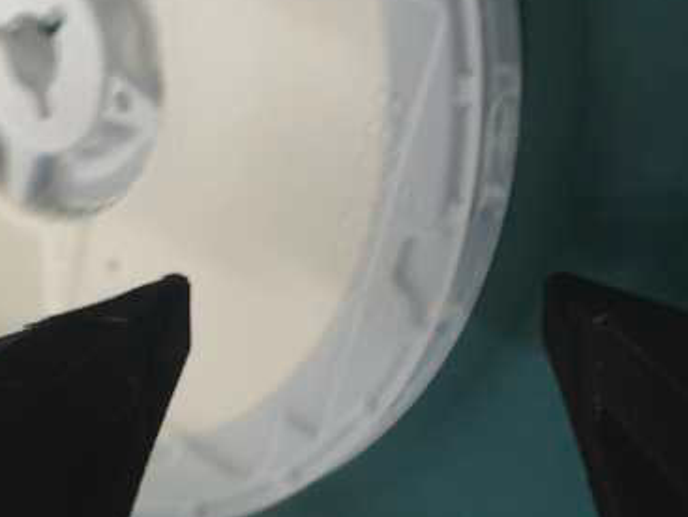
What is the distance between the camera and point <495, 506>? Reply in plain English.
Around 189mm.

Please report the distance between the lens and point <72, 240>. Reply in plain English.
Close to 227mm.

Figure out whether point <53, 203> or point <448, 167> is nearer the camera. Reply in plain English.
That would be point <448, 167>.

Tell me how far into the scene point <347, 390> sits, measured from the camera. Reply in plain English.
It's 198mm away.

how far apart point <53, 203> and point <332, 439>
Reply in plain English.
approx 71mm

